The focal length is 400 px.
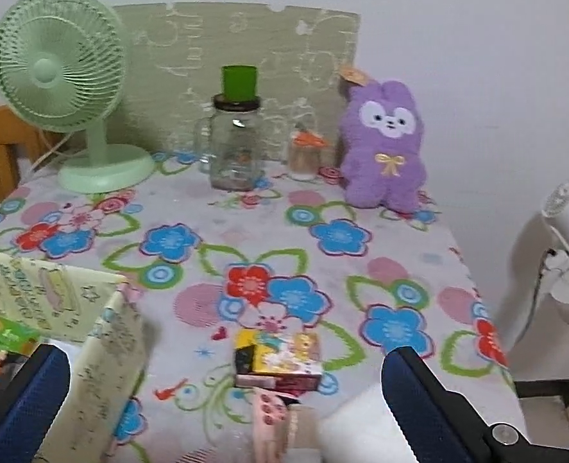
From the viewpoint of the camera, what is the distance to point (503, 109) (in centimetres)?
64.6

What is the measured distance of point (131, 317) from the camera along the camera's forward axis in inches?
10.68

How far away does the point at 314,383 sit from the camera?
30.7 cm

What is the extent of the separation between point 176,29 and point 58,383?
654mm

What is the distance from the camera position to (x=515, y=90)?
2.043 feet

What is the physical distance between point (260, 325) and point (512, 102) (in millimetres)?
628

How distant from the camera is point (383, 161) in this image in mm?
573

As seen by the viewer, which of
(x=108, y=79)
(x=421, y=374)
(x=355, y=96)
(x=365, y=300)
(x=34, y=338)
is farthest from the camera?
(x=355, y=96)

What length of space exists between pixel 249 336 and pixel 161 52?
53.3 centimetres

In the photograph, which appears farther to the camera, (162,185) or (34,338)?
(162,185)

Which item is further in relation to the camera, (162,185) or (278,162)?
(278,162)

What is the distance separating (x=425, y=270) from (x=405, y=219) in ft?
0.405

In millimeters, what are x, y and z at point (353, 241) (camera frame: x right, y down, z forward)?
(91, 13, 516)

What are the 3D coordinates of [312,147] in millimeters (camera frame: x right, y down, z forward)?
(46, -132, 616)

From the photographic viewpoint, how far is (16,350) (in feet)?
0.869

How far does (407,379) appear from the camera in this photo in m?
0.100

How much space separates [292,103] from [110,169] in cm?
33.0

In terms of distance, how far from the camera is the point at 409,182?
0.580 metres

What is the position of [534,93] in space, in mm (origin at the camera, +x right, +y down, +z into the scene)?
(494, -262, 621)

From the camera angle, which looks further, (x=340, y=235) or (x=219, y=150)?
(x=219, y=150)

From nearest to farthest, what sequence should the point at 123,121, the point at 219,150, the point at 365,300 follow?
the point at 365,300 → the point at 219,150 → the point at 123,121

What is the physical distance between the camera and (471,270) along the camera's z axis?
835 mm

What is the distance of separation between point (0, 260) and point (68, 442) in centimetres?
17.3
